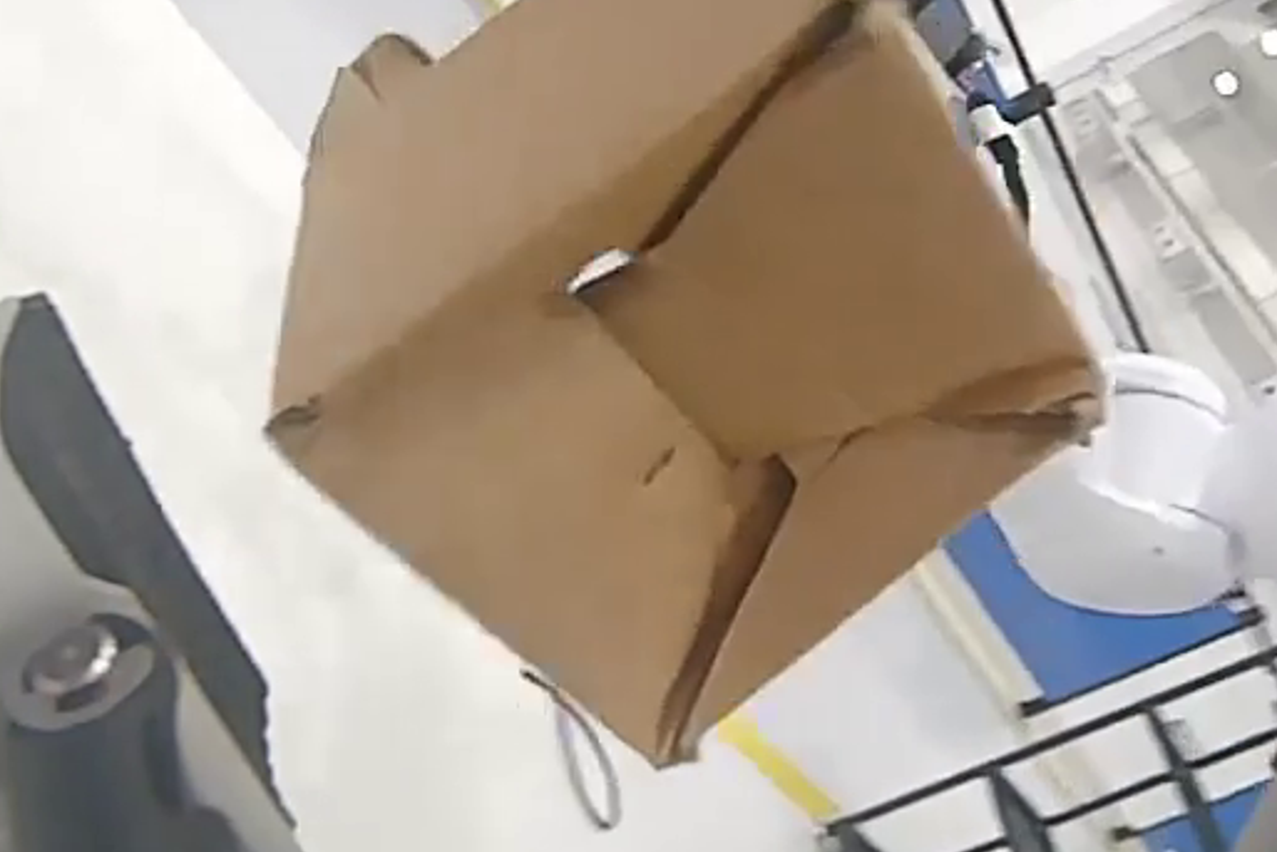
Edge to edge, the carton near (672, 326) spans 8.6 cm.
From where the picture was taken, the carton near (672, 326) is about 15.3 cm away.
